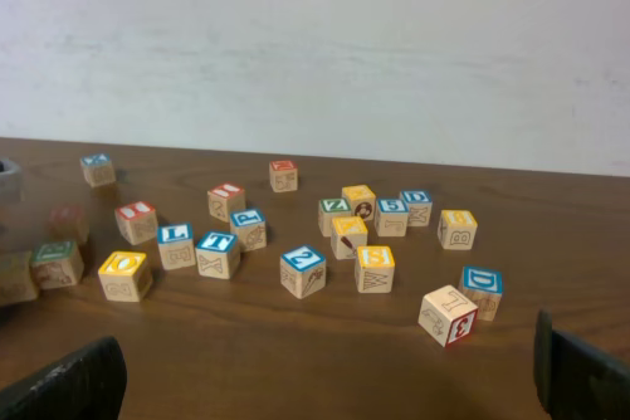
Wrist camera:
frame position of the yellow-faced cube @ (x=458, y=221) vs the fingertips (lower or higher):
Higher
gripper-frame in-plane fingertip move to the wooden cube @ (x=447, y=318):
Right 0.09 meters, then down 0.12 meters
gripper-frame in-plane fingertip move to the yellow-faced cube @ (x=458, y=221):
Right 0.13 meters, then down 0.10 meters
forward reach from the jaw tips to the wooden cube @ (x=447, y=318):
0.17 meters
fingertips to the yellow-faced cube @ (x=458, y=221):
0.34 meters
